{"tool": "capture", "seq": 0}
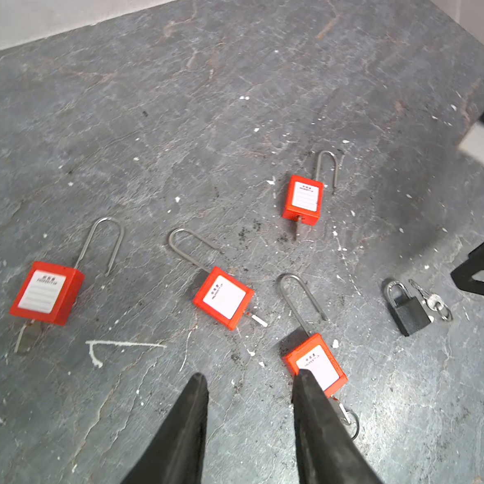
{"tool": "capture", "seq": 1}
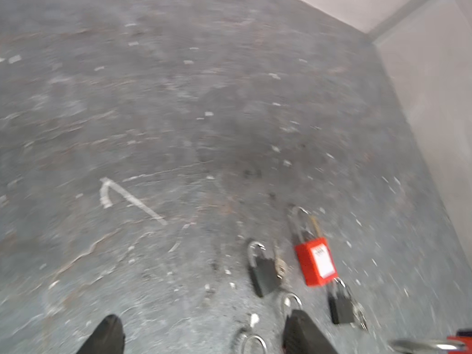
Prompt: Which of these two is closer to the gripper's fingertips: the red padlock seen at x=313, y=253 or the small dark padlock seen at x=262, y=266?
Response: small dark padlock

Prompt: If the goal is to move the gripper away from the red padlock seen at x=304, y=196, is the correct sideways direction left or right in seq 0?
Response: left

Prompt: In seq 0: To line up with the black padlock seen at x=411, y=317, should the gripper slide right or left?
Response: right

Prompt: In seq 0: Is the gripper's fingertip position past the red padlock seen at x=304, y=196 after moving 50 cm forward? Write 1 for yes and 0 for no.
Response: 1

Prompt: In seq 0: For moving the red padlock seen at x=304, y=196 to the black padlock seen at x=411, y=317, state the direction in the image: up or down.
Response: down

